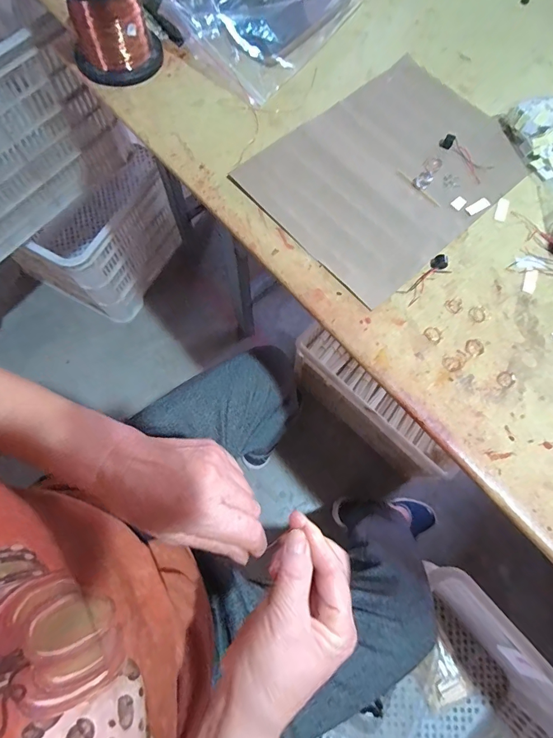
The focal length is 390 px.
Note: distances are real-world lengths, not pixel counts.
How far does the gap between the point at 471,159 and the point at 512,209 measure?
7.2cm

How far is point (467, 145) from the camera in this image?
421mm

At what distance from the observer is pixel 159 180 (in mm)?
968

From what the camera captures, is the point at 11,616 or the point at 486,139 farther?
the point at 486,139

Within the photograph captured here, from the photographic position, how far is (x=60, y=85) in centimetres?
71.2

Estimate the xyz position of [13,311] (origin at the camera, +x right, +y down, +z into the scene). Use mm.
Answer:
(-790, -174, 1155)

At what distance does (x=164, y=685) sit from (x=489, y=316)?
40.8cm

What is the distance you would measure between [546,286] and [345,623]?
34.8cm

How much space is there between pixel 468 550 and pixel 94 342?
3.939ft

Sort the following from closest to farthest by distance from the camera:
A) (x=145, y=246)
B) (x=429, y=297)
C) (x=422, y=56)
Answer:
(x=429, y=297), (x=422, y=56), (x=145, y=246)

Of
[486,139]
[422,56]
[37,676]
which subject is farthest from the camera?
[422,56]

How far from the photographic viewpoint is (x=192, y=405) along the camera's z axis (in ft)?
1.745

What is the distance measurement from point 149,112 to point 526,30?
0.489 metres

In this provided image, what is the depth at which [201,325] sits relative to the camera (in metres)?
1.192

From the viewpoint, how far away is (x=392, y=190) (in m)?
0.400

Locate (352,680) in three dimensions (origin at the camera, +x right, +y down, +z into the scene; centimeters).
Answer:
(9.1, 37.6, 46.5)

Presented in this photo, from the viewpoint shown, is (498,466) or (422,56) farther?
(422,56)

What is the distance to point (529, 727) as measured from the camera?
2.586ft

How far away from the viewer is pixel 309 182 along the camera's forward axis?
38.0 cm

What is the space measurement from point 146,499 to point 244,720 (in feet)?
0.473

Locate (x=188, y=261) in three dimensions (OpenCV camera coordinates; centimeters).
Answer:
(-28.2, -34.4, 123.1)

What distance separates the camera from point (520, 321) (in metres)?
0.361

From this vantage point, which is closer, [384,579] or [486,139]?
[486,139]
